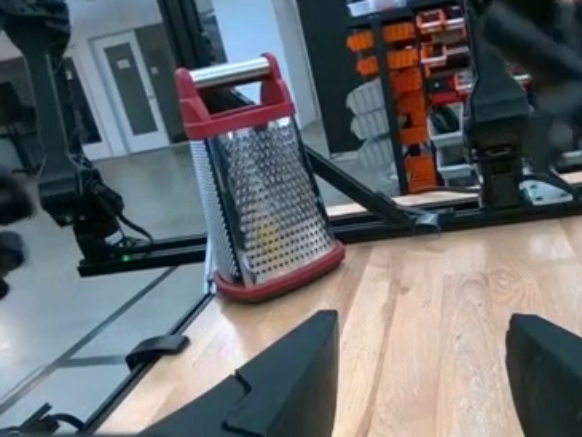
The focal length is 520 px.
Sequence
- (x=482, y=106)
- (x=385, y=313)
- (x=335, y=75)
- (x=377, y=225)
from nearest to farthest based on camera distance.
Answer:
(x=385, y=313) → (x=482, y=106) → (x=377, y=225) → (x=335, y=75)

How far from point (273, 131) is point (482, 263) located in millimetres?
275

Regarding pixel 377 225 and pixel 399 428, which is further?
pixel 377 225

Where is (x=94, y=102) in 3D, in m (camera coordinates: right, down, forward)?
(-1.814, -1.083, 5.236)

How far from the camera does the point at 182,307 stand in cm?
66.9

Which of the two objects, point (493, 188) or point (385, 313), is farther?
point (493, 188)

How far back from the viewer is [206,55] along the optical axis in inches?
26.54

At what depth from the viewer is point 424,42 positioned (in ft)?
7.89

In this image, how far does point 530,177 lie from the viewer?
64.4 centimetres

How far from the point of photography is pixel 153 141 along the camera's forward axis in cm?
526.4

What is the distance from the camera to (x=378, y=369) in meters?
0.41

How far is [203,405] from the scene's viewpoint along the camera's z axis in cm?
6.6

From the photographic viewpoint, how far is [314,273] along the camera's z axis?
60.5 centimetres

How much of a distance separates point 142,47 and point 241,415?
212.52 inches

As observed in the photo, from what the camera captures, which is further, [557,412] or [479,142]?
[479,142]

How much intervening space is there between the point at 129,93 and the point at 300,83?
1.62 metres

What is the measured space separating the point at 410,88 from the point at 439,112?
0.18 m

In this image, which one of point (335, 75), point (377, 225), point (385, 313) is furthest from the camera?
point (335, 75)

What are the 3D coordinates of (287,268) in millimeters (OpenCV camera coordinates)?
(-1, 58, 597)

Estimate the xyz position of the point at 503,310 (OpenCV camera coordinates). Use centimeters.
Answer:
(19.5, 8.4, 44.5)

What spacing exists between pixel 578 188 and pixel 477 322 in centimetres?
30.5

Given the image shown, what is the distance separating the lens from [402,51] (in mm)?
2454

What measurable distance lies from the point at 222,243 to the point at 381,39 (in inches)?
83.32
